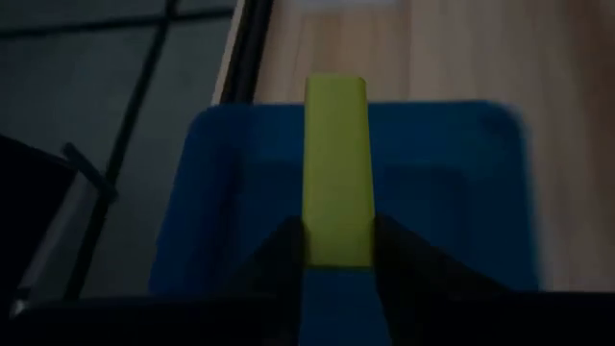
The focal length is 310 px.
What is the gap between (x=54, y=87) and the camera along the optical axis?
1.588 m

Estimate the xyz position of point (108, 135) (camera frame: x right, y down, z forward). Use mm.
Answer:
(-908, -185, 1391)

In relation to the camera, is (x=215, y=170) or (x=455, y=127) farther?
(x=215, y=170)

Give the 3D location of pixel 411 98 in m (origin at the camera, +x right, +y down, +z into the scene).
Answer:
(0.076, -0.058, 0.232)

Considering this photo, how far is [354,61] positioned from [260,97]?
8.3cm

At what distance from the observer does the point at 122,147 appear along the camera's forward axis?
1.348 metres

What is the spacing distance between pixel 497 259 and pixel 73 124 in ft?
5.925

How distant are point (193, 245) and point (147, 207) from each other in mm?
1192

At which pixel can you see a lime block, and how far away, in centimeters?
(335, 164), 10.5 centimeters

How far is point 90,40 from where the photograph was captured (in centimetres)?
165.6

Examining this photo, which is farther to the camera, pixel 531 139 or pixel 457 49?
pixel 457 49

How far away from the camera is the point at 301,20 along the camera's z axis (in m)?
0.283

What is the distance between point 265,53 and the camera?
27.9 centimetres

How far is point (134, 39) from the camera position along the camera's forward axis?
1.573m

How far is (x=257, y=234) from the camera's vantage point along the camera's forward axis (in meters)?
0.221

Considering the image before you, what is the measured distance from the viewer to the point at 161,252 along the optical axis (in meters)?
0.165

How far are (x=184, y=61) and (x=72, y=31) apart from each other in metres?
0.838

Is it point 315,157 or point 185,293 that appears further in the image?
point 185,293
